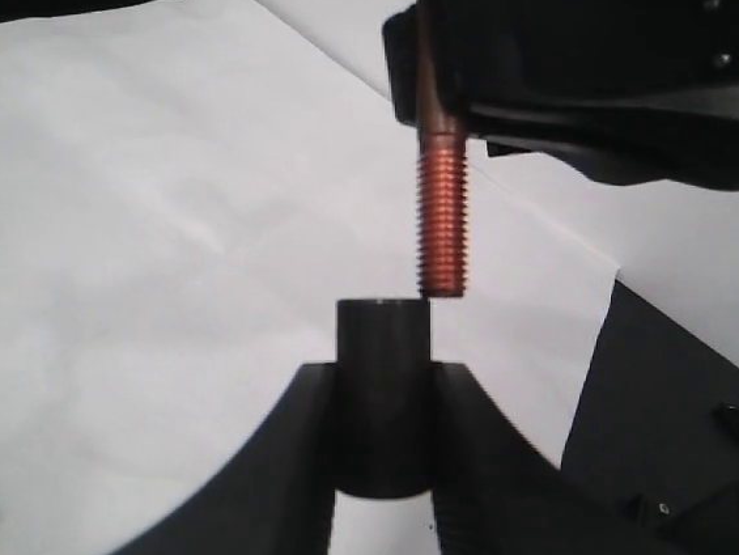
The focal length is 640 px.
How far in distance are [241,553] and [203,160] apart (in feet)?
1.627

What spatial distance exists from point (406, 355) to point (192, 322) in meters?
0.333

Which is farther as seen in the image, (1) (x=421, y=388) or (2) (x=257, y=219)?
(2) (x=257, y=219)

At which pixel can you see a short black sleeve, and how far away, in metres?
[381, 403], 0.110 metres

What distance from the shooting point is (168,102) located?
21.90 inches

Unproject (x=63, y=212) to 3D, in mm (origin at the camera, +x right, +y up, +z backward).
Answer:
(-205, 44, -435)

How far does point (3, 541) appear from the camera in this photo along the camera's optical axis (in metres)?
0.303

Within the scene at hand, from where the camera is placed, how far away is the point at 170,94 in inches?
22.29

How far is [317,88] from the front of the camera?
67.8 centimetres

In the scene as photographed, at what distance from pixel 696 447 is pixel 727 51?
54.0 centimetres

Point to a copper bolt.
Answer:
[442,214]

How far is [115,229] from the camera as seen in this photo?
0.444 meters

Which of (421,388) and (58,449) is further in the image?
(58,449)

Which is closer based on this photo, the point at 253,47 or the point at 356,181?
the point at 356,181

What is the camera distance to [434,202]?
100mm

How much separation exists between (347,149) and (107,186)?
240mm

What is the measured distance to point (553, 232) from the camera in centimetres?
68.9

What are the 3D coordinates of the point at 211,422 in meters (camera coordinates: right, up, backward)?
(-0.092, -0.083, -0.383)

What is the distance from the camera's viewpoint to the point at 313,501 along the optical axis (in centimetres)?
8.9
